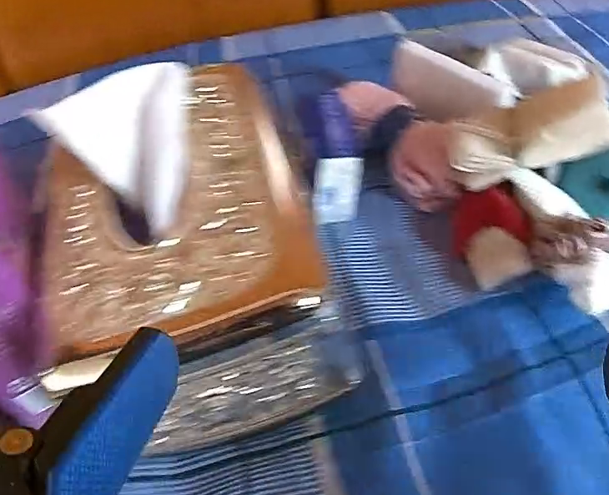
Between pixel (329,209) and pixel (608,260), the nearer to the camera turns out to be pixel (608,260).
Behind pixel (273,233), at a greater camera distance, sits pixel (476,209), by 0.104 meters.
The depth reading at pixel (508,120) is 0.288 meters.
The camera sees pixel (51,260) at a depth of 0.203 meters.
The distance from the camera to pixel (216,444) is 0.240 meters.
